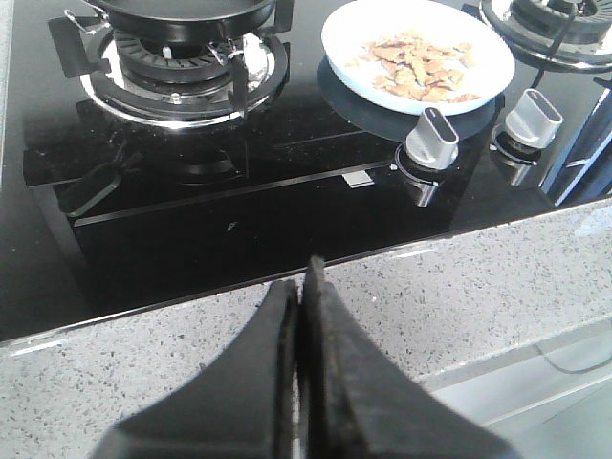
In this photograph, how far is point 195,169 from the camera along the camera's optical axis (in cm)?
36.0

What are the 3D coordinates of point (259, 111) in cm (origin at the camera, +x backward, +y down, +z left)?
(-41.1, -8.5, 4.1)

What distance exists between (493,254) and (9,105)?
40.0 cm

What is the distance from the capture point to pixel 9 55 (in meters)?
0.437

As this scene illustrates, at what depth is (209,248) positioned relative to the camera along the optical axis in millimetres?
315

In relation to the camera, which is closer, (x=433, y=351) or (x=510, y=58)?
(x=433, y=351)

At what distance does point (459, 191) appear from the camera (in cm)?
37.1

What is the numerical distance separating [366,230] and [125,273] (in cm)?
16.4

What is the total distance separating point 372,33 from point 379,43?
22 millimetres

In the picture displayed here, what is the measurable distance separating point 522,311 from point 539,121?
0.548ft

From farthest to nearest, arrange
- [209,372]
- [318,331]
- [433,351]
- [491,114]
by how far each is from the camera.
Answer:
[491,114] → [433,351] → [318,331] → [209,372]

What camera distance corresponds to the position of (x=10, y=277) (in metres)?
0.288

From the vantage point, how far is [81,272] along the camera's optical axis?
0.295 metres

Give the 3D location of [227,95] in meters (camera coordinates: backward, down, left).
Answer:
(-0.401, -0.097, 0.068)

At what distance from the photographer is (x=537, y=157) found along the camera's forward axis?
40.4 cm

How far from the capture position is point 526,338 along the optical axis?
0.298 meters

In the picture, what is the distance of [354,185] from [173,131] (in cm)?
15.3

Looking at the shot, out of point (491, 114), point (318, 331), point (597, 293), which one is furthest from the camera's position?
point (491, 114)

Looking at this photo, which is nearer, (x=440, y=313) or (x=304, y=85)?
(x=440, y=313)

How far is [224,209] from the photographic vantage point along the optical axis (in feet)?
1.107

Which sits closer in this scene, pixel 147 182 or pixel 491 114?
pixel 147 182

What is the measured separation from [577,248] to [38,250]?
37.1 cm

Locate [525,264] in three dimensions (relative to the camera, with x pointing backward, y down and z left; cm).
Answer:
(-33.2, 4.0, -15.4)
